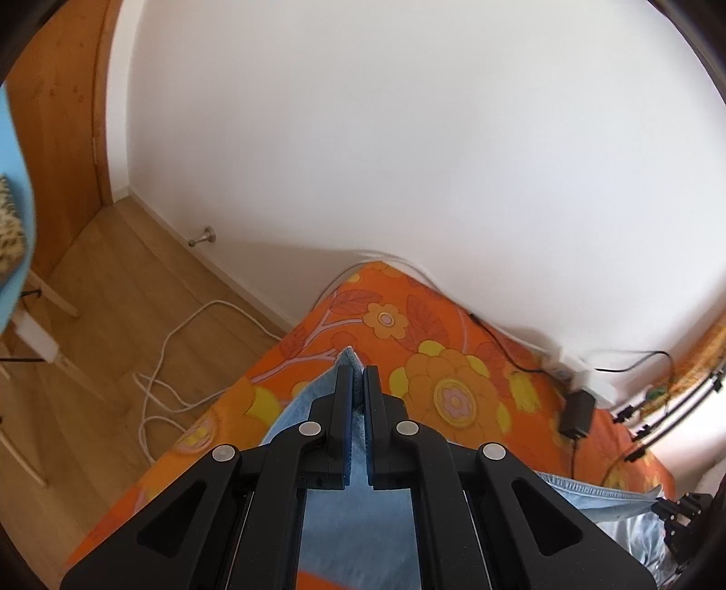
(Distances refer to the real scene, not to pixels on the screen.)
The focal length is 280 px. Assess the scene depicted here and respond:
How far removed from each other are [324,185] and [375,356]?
0.27 metres

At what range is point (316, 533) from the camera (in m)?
0.17

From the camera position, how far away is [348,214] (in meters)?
0.42

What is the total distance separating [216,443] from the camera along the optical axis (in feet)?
0.66

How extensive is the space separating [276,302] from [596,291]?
25.53 inches

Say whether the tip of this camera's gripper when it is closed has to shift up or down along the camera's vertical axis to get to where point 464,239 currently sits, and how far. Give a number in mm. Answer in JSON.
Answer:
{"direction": "up", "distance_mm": 119}

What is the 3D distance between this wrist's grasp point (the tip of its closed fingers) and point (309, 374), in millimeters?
160

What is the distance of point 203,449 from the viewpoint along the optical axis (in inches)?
7.63

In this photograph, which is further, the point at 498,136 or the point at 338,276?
the point at 338,276

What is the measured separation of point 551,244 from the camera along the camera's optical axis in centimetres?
29.2

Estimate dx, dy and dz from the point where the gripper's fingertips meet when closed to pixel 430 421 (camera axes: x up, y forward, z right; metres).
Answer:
(-0.093, 0.143, 0.077)

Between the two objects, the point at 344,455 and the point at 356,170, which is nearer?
the point at 344,455

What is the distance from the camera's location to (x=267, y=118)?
38.3cm

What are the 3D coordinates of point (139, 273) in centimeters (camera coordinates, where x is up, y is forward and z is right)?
(8.5, 64.8, -65.5)

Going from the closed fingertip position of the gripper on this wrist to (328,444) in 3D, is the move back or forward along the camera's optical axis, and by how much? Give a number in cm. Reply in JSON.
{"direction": "back", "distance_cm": 5.5}

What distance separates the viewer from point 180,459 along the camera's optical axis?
7.05 inches

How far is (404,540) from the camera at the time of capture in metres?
0.18

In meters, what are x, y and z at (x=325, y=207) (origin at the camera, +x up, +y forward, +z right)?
(0.153, 0.436, -0.054)

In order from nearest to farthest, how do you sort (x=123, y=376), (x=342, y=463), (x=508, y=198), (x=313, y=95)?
(x=342, y=463) → (x=508, y=198) → (x=313, y=95) → (x=123, y=376)

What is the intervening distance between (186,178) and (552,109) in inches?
30.42

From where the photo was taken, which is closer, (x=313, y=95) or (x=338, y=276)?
(x=313, y=95)

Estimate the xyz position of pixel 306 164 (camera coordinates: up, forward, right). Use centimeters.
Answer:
(21.8, 40.5, -8.2)

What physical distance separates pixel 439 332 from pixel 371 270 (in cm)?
13.6

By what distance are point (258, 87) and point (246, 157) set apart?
0.14m

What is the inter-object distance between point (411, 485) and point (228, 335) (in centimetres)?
65.4

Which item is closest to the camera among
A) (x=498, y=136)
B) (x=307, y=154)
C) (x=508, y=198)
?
(x=498, y=136)

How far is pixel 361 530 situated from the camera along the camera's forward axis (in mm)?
179
